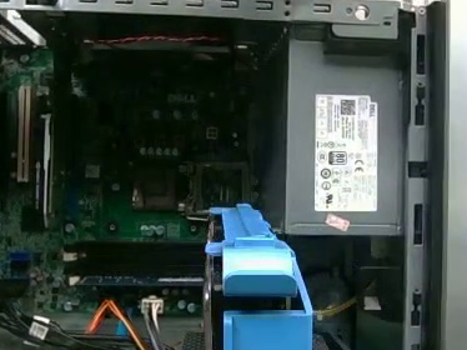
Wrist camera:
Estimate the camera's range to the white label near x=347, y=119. 33.1 centimetres.
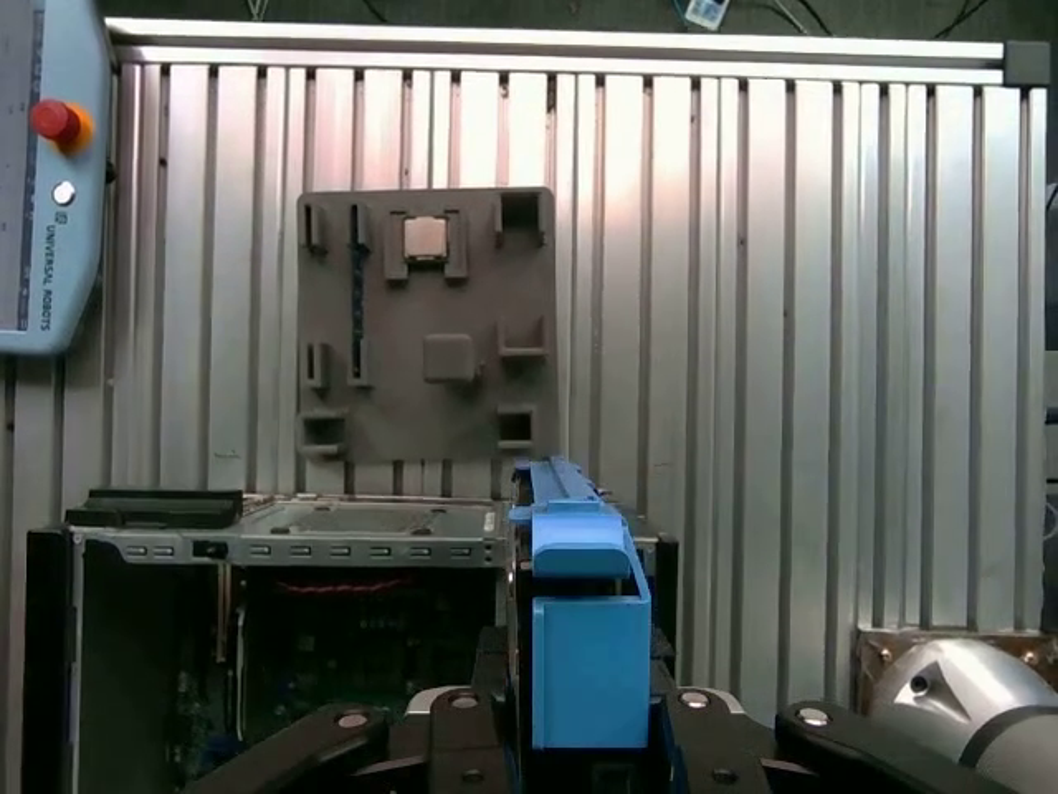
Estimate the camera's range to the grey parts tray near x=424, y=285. 53.0 centimetres.
